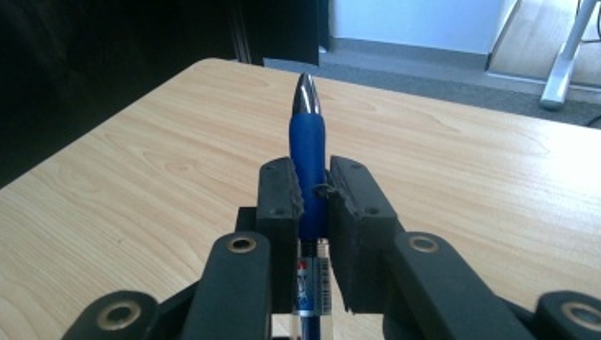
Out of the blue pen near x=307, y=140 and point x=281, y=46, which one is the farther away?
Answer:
Point x=281, y=46.
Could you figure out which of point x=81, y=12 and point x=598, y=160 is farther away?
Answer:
Point x=81, y=12.
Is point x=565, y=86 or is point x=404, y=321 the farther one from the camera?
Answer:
Point x=565, y=86.
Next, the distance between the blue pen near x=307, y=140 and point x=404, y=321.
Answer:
Roughly 5.1 centimeters.
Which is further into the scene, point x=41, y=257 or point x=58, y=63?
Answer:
Point x=58, y=63.
